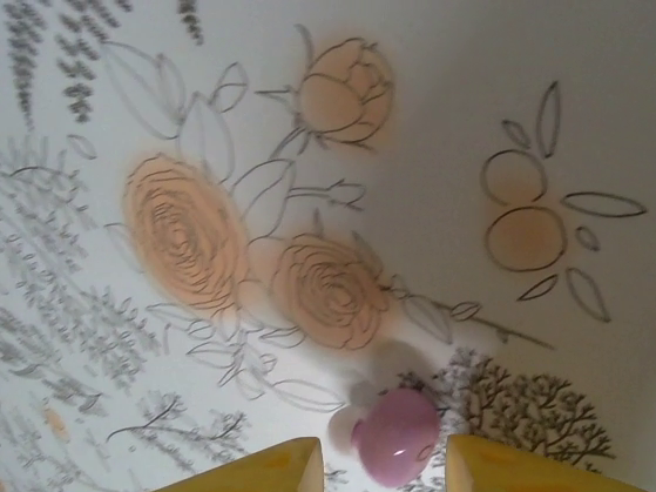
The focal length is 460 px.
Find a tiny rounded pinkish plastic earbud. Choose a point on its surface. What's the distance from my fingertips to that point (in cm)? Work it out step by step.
Where the fingertips would meet: at (384, 456), depth ~ 9.3 cm
Tiny rounded pinkish plastic earbud: at (394, 439), depth ~ 9.2 cm
Ahead = object depth - fingertip depth = 9.2 - 9.3 = -0.1 cm
Right of the fingertips ~ 0.2 cm
Down from the fingertips ~ -0.4 cm
Distance = sqrt(ahead**2 + right**2 + down**2) = sqrt((-0.1)**2 + 0.2**2 + (-0.4)**2) = 0.5 cm
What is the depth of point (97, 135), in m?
0.111
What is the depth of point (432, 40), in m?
0.069
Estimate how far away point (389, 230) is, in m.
0.085
